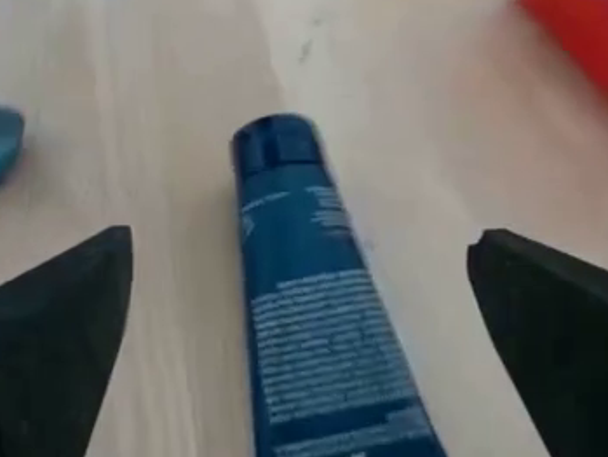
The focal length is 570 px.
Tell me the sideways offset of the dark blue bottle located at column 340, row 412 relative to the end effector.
right: 1.1 cm
